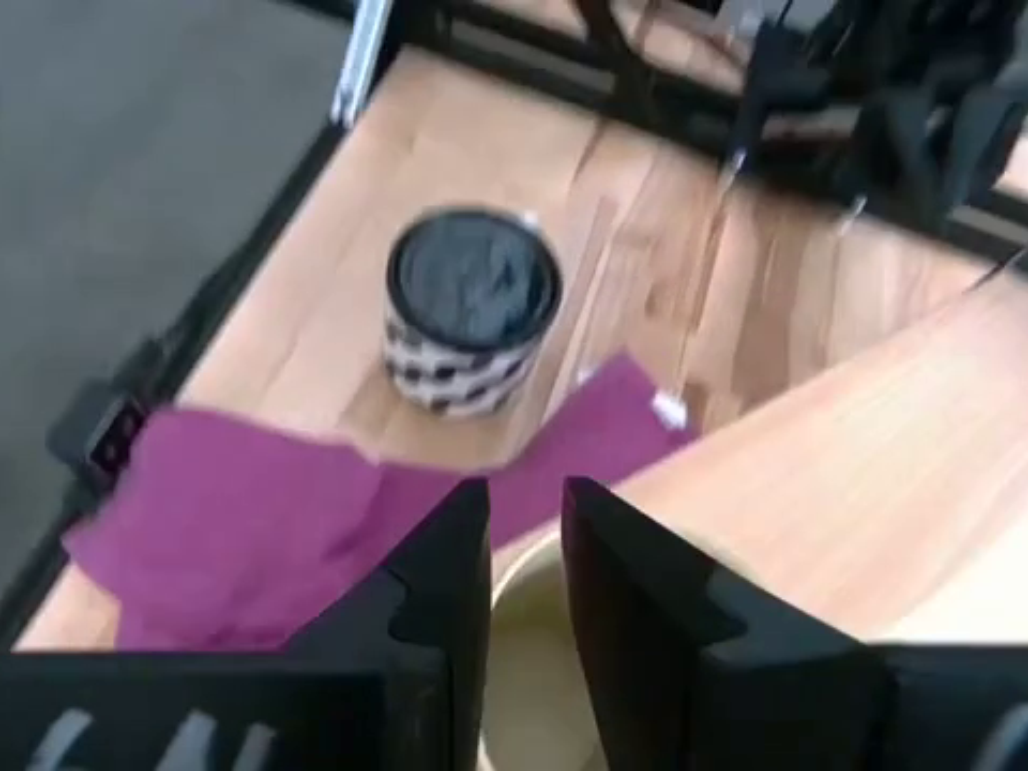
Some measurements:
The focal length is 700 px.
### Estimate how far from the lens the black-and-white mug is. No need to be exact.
The camera is 0.39 meters from the black-and-white mug.

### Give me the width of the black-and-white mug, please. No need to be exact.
It's about 0.09 meters across.

